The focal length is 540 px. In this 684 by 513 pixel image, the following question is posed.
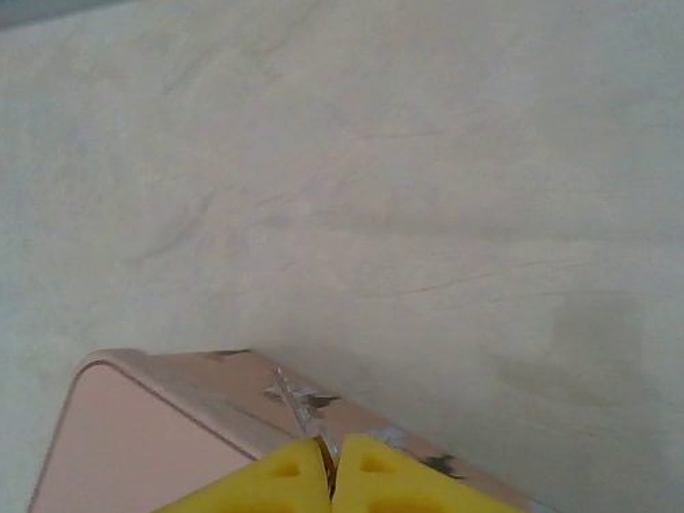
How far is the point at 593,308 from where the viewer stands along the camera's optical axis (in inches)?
7.52

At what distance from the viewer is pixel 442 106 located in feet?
0.730

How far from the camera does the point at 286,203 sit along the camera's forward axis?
247mm

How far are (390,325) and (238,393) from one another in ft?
0.239

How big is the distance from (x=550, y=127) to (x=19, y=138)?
1.030 ft

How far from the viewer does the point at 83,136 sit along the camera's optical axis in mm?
309

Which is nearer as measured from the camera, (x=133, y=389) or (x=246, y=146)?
(x=133, y=389)

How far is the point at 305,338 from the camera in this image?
0.235 m

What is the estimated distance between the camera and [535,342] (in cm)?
19.7

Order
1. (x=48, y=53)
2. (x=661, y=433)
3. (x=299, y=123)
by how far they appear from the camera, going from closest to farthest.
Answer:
1. (x=661, y=433)
2. (x=299, y=123)
3. (x=48, y=53)

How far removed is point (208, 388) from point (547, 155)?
0.485 ft

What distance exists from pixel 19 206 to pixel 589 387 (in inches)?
12.93

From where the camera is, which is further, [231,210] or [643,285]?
[231,210]

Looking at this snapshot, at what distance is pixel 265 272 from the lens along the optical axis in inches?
9.73

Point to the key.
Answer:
(298,410)

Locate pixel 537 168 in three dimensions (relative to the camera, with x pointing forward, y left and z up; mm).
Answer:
(204, -74, 33)

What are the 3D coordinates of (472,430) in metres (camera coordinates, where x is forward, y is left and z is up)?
(0.202, -0.049, -0.066)

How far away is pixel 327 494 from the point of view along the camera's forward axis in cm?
7.1
